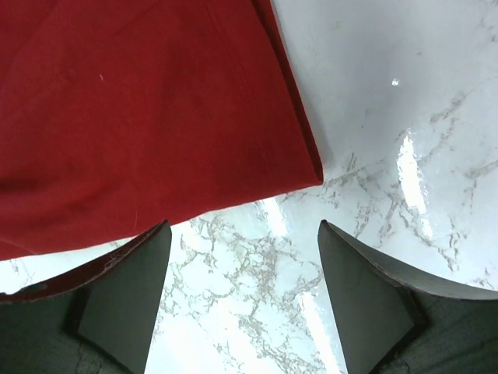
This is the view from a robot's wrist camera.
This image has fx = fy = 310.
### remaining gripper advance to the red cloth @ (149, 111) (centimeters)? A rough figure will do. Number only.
7

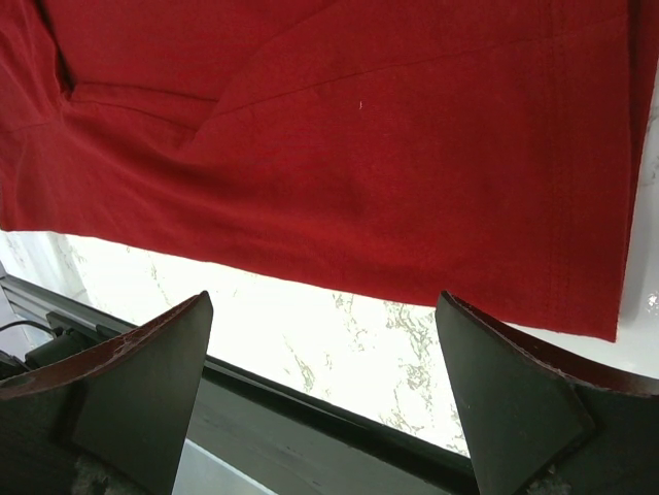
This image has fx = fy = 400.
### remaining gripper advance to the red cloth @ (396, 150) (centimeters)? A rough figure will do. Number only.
7

